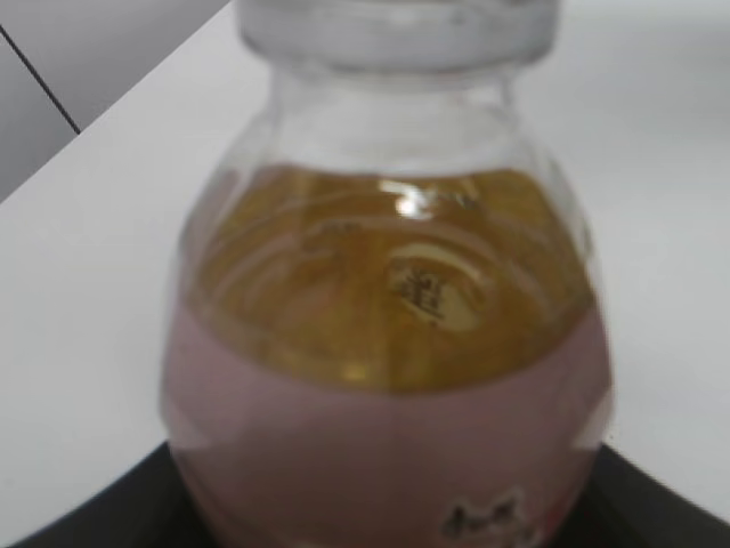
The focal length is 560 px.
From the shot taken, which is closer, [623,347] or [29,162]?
[623,347]

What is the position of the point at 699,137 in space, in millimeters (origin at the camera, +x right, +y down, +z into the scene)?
(178, -63, 302)

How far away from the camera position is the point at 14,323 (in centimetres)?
30.5

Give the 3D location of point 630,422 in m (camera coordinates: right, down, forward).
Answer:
(0.099, 0.062, 0.211)

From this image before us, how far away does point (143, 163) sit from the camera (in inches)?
14.95

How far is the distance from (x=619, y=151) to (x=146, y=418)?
0.903 ft

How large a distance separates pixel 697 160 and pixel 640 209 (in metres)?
0.04

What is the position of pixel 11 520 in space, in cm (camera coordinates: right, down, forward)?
(-14.4, 10.8, 23.0)

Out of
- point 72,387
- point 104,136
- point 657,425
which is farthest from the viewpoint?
point 104,136

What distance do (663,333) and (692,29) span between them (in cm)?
24.1

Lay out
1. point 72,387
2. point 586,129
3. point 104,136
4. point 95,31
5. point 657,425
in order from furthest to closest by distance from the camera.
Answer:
point 95,31 → point 104,136 → point 586,129 → point 72,387 → point 657,425

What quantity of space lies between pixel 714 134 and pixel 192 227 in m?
0.29

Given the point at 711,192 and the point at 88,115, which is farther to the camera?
the point at 88,115

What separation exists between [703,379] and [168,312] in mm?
248

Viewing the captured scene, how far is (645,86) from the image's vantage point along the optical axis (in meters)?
0.34

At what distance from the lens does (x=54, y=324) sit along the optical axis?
0.978ft

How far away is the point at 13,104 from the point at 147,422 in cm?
36.0

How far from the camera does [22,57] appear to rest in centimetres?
47.2

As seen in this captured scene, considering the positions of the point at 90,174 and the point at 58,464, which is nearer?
the point at 58,464

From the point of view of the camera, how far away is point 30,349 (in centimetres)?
29.0

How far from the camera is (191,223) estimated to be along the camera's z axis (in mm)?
335

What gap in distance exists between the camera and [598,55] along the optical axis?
37.3 centimetres

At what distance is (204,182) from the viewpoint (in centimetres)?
35.5
